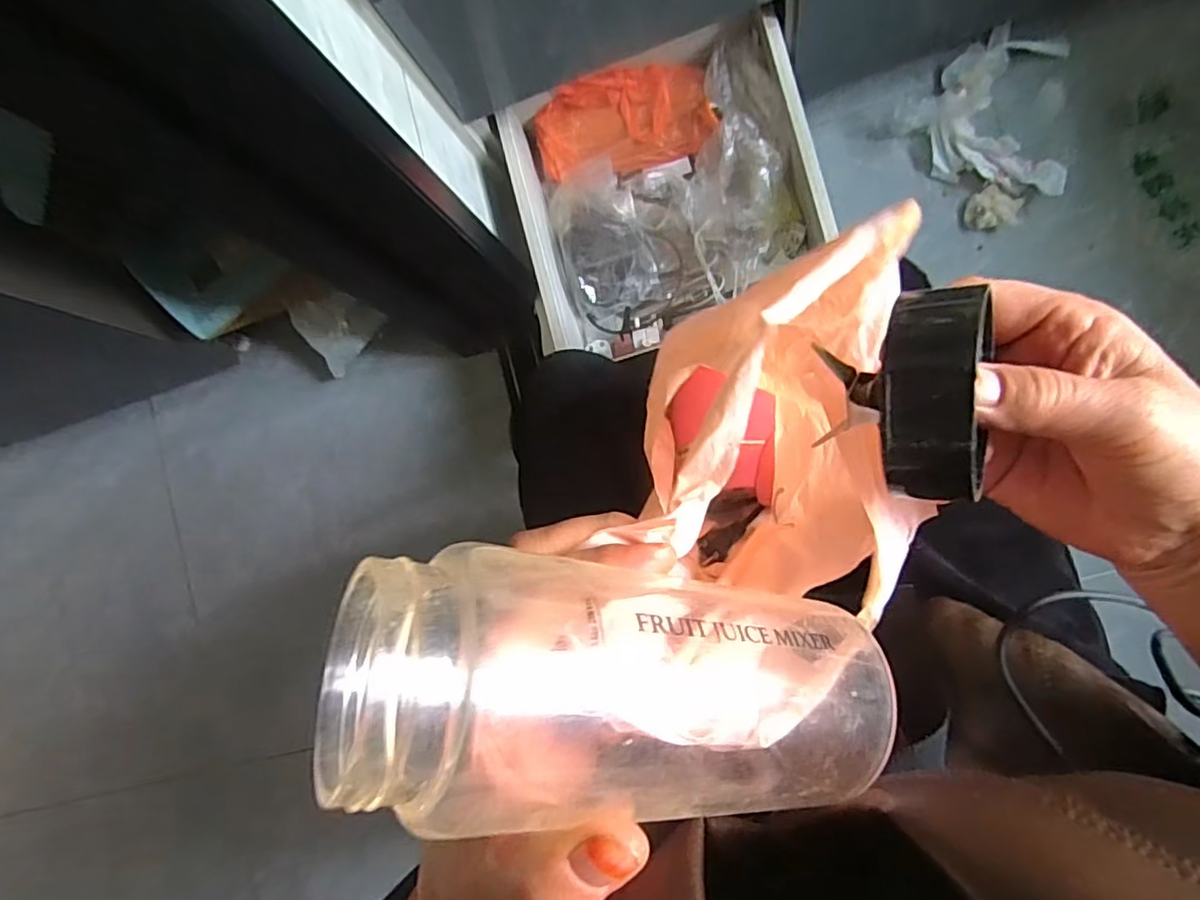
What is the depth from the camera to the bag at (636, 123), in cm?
89.4
